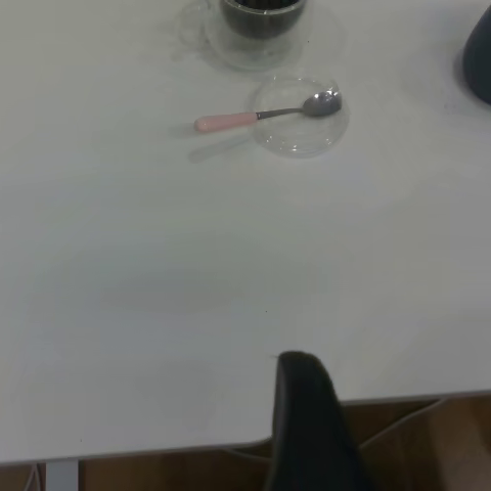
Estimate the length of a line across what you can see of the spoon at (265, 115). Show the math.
Real size ≈ 13.1 cm
Opposite edges: (198, 130), (340, 100)
Size in the image = √((340 - 198)² + (130 - 100)²) = 145 px
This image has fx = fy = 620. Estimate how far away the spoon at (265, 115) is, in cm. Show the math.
Depth = focal length × real size / size in the image = 620 × 13.1 / 145 = 56.0 cm
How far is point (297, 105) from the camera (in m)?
0.573
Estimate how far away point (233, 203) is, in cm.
53.3
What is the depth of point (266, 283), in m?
0.501
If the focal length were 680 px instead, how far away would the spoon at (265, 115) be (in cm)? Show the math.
Depth = focal length × real size / size in the image = 680 × 13.1 / 145 = 61.4 cm
